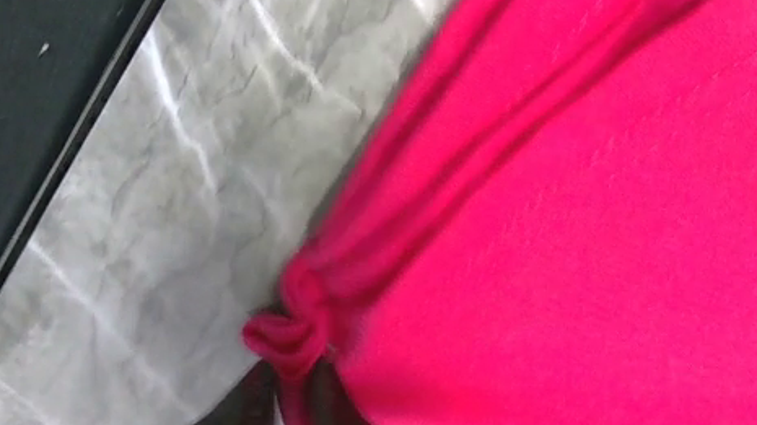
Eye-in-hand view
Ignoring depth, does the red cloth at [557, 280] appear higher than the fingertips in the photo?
Yes.
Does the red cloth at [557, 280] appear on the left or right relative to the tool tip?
My answer: right.
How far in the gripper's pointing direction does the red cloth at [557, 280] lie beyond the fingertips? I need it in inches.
0.4 inches more.
